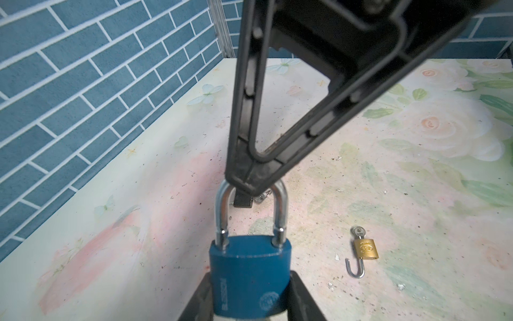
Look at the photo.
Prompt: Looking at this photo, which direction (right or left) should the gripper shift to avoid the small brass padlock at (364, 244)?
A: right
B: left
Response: B

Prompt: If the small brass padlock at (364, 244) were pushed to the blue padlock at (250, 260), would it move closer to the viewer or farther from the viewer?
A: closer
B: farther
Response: A

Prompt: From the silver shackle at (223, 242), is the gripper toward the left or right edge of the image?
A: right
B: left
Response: A

